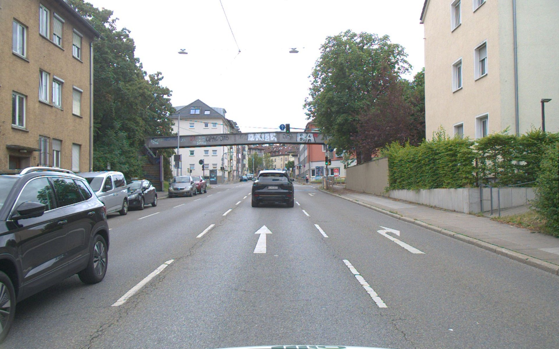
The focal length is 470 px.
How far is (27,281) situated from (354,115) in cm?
3013

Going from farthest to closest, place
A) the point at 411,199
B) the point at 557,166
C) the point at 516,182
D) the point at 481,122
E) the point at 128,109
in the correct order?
the point at 128,109 → the point at 411,199 → the point at 481,122 → the point at 516,182 → the point at 557,166

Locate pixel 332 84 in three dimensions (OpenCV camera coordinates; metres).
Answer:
(3.85, -6.56, 37.02)

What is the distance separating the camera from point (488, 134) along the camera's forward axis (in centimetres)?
1980

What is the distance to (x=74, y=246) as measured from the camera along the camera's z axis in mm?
5883

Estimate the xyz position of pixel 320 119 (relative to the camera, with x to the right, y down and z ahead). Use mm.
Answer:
(3048, -4166, 39178)

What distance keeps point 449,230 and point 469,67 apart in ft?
38.6

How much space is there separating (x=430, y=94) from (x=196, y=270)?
22143 millimetres

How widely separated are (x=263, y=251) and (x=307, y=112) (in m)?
35.6

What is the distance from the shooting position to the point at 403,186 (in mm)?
24683

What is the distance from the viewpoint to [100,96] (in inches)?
1262

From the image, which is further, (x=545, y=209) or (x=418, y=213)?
(x=418, y=213)

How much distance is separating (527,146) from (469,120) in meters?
5.30

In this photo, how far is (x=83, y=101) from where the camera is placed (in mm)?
25544

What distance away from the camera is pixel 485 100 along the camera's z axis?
19.8m

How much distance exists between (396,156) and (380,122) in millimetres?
6091

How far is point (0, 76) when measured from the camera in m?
17.8

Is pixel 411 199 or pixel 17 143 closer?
pixel 17 143

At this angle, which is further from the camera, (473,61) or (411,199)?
(411,199)

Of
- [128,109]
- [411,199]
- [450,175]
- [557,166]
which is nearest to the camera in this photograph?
[557,166]

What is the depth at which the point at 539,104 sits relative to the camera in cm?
1838

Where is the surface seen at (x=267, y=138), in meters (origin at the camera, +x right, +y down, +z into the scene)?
(-1.97, -3.68, 54.27)

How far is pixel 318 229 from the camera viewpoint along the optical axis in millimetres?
13076
